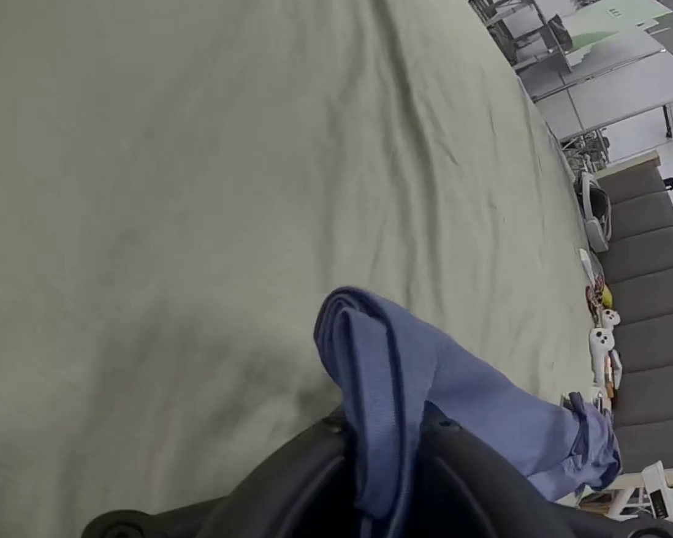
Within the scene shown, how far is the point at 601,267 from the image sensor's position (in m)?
0.94

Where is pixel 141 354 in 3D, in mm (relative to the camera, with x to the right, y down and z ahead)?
(-75, 33, 120)

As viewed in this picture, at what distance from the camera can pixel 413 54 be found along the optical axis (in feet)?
1.14

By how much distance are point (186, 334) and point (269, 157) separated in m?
0.10

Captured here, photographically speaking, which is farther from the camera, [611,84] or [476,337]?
[611,84]

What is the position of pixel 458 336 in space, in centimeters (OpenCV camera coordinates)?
(9.9, 5.7, 27.0)

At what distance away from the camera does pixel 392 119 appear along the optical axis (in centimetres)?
27.7

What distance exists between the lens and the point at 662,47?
184.4cm

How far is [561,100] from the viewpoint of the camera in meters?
2.66

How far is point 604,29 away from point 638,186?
120.30 inches

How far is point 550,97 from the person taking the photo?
2.82m

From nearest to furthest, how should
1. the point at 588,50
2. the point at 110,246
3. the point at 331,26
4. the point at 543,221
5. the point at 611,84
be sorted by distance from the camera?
1. the point at 110,246
2. the point at 331,26
3. the point at 543,221
4. the point at 611,84
5. the point at 588,50

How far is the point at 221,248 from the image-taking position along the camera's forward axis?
15.3 centimetres

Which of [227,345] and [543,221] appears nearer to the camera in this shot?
[227,345]

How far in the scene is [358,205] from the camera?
222mm

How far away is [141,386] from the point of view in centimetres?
11.7

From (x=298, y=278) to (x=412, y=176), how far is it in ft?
0.50

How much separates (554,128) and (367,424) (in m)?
3.35

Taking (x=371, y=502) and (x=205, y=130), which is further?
(x=205, y=130)

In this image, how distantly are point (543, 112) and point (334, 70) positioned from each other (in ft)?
11.58

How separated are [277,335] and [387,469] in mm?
92

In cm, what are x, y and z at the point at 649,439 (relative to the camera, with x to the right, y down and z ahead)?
(84.5, 49.9, 62.1)

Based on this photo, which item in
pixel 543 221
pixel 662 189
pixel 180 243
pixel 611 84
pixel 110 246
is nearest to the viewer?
pixel 110 246
